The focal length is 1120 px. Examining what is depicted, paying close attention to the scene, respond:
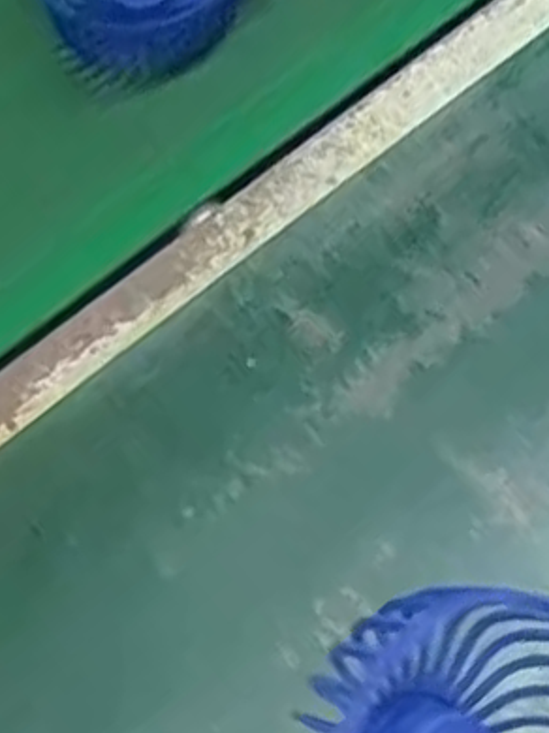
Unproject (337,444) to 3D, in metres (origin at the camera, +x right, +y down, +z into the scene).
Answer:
(0.022, 0.028, 0.400)

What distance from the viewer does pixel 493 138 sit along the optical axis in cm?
47.0

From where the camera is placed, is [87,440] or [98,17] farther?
[98,17]

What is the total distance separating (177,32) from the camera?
0.503 m

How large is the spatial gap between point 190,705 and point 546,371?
17.6 centimetres

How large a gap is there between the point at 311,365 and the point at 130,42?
0.183 m

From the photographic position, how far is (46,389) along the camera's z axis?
0.417 metres

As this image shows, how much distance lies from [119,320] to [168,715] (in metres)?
0.156

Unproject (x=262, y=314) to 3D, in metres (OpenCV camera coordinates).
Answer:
(-0.005, -0.018, 0.427)

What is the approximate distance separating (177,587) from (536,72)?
10.45 inches

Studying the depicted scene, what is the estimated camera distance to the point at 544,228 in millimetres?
446

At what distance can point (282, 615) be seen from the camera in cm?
36.9

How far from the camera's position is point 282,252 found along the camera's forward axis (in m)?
0.442

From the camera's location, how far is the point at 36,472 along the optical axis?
0.395 metres

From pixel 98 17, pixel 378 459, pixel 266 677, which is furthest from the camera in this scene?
pixel 98 17

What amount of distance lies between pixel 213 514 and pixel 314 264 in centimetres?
10.9

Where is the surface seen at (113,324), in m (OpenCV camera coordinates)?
(-0.061, -0.015, 0.434)

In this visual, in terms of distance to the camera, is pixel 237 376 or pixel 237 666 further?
pixel 237 376

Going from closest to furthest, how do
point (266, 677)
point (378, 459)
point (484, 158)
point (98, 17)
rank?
point (266, 677), point (378, 459), point (484, 158), point (98, 17)

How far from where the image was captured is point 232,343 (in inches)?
16.56

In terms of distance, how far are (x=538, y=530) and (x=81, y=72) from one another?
28.5 centimetres

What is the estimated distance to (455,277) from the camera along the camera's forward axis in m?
0.435

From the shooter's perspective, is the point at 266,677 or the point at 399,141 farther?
the point at 399,141
